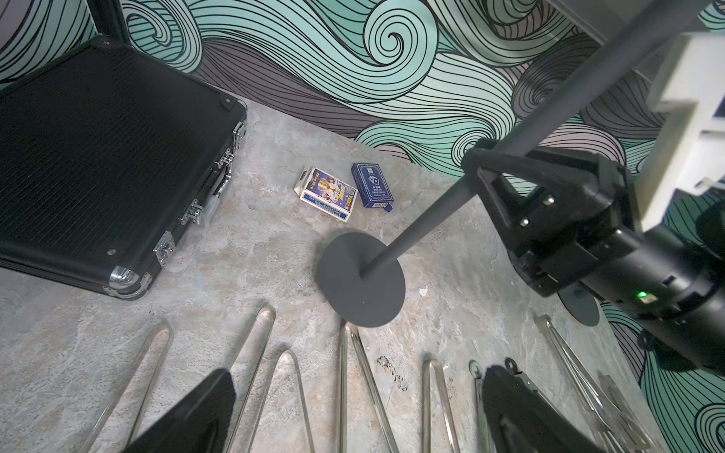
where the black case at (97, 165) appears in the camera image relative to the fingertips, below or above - Above.
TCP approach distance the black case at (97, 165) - 22.2 centimetres.
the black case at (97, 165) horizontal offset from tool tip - 29.1 centimetres to the left.
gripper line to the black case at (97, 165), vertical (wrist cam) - 2.2 centimetres up.
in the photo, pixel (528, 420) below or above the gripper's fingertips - Below.
